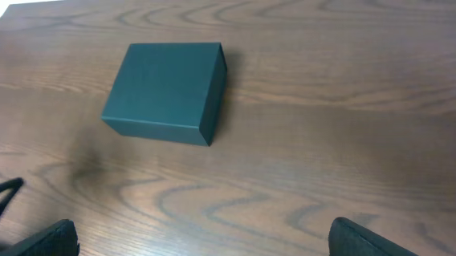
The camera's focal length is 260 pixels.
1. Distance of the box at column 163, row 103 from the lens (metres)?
Relative to the camera, the box at column 163, row 103 sits at a depth of 0.467 metres.
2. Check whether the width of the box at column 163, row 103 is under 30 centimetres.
Yes
